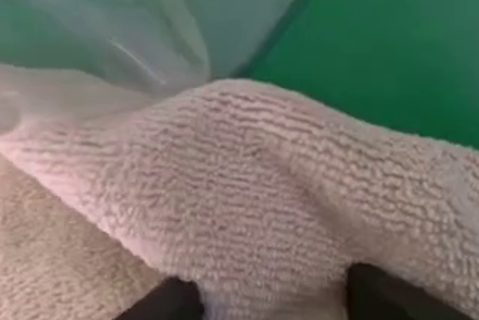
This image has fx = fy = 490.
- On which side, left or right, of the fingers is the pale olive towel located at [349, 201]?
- Right.
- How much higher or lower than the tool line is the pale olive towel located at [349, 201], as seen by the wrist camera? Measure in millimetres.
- 23mm up.
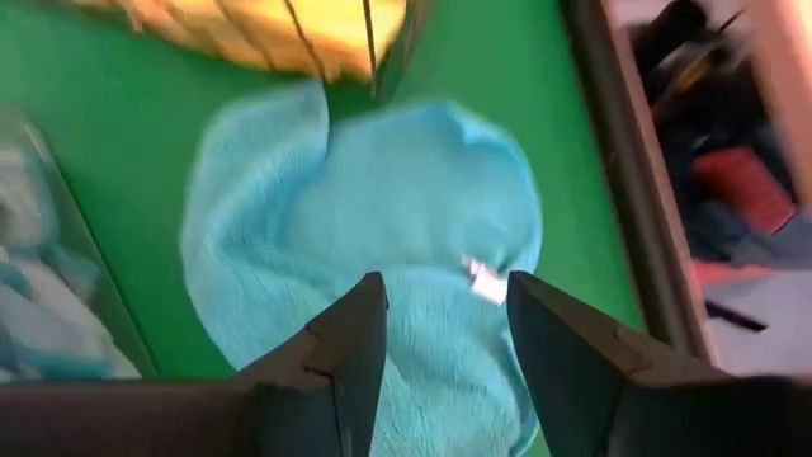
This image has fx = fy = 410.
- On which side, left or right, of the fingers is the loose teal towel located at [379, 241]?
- Left.
